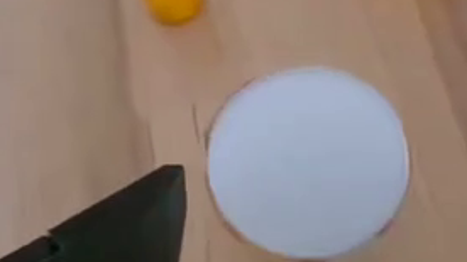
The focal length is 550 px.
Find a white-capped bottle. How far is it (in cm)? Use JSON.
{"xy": [307, 164], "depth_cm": 12.0}
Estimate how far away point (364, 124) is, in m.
0.12
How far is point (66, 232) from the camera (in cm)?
7.4
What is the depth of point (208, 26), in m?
0.21
